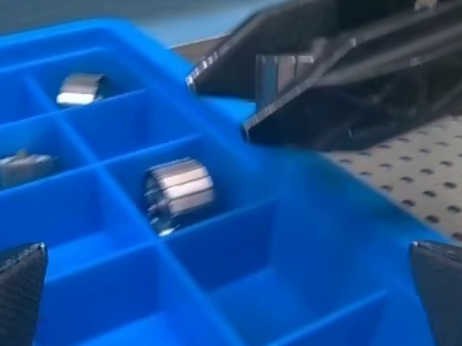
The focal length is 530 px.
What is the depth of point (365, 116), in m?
0.12
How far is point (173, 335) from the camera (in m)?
0.20
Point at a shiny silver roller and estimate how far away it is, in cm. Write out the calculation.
Pixel: (179, 187)
Endpoints: (145, 205), (213, 183)
Apparent span = sqrt((213 - 145)^2 + (205 - 183)^2) = 71 px
True span: about 3.1 cm
Depth = focal length * true span / apparent span = 530 * 3.1 / 71 = 23.1 cm
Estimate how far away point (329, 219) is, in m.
0.18
